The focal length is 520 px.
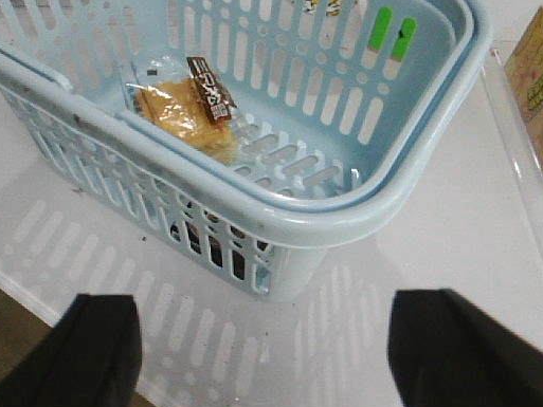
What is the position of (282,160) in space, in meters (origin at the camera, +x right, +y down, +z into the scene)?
(0.010, -0.040, 0.476)

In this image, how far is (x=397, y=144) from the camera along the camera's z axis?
264 millimetres

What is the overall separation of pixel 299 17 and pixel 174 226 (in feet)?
0.624

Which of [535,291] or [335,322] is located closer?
[335,322]

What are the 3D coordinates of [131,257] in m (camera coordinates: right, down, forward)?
(-0.113, 0.043, 0.418)

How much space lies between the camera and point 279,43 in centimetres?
43.6

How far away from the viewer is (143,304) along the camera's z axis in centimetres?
39.9

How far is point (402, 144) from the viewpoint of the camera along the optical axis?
264 millimetres

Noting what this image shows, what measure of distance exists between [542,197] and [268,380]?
0.995 feet

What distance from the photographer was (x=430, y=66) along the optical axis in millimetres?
362

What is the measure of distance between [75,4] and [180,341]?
0.899ft

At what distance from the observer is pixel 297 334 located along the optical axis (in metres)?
0.400

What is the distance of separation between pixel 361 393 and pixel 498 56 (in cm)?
39.8

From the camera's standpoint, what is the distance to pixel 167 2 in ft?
1.555

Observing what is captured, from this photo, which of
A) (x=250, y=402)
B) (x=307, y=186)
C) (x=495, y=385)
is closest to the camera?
(x=495, y=385)

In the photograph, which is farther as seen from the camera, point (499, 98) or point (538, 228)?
point (499, 98)

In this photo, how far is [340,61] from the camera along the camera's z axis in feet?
1.369

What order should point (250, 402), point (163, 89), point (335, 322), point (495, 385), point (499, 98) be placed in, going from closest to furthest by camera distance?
point (495, 385), point (250, 402), point (335, 322), point (163, 89), point (499, 98)

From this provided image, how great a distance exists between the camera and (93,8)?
0.424 meters

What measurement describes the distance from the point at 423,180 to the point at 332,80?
12.6 centimetres

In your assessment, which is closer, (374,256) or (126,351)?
(126,351)

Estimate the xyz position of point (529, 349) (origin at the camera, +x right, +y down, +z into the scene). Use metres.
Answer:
(0.041, 0.023, 0.085)
